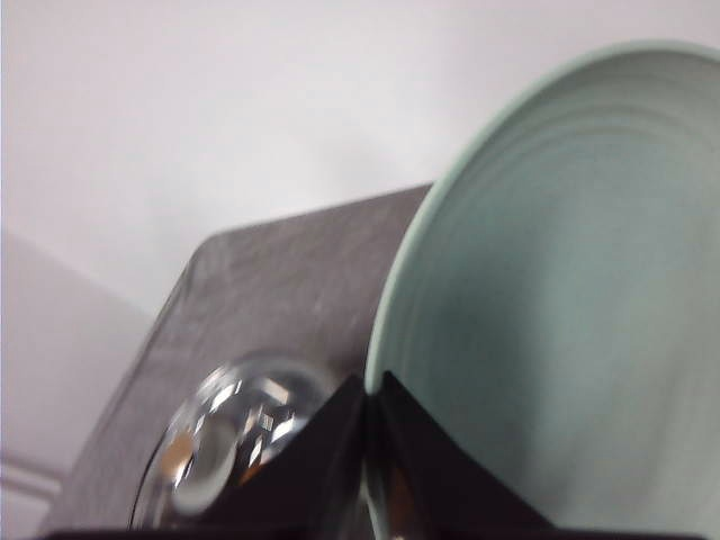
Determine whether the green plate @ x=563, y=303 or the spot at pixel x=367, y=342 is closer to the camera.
The green plate @ x=563, y=303
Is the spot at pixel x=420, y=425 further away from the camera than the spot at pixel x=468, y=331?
Nope
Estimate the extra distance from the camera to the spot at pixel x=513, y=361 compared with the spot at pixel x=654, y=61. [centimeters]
Roughly 2.5 cm
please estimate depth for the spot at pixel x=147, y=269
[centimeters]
Roughly 131.5 cm
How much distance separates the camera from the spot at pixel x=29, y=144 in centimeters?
Roughly 96.9 cm
